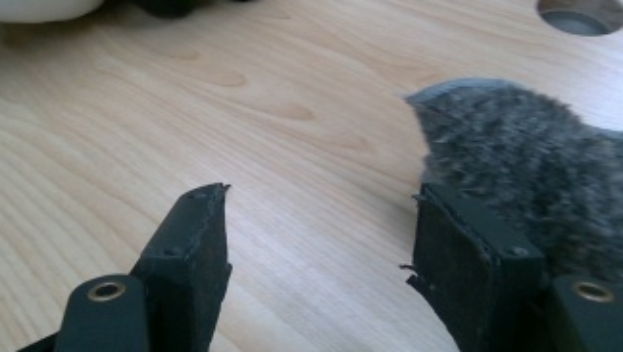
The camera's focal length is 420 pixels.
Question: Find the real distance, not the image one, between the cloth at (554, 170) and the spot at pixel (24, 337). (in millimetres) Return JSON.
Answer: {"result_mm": 213}

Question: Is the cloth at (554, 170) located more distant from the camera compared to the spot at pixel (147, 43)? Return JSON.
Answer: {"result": false}

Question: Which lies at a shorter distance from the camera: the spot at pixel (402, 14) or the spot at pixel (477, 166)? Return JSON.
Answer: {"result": "spot at pixel (477, 166)"}

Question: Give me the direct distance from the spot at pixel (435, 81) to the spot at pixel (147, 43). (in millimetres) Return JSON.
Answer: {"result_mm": 186}

